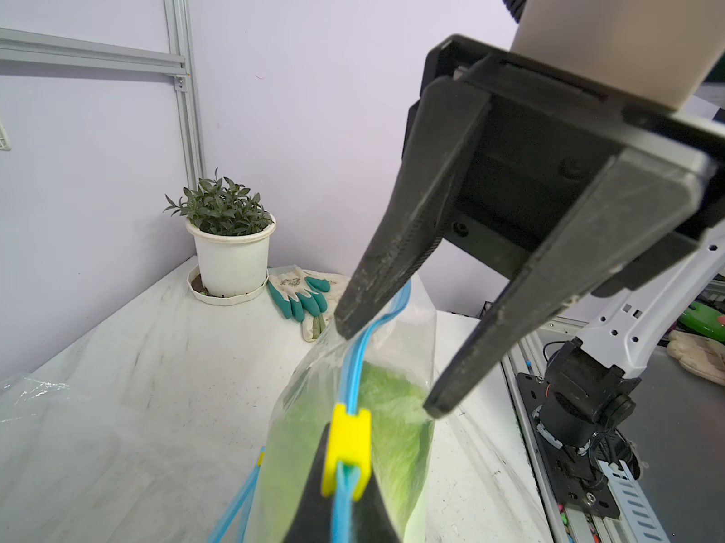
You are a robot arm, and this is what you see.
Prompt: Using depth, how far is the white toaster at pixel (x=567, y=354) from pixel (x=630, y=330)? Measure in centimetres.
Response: not visible

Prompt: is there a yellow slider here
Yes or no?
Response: yes

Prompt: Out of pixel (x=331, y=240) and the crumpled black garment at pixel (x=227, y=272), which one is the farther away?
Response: not found

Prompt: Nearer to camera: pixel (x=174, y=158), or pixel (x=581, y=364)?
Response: pixel (x=581, y=364)

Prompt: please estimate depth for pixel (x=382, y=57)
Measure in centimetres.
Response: 56.1

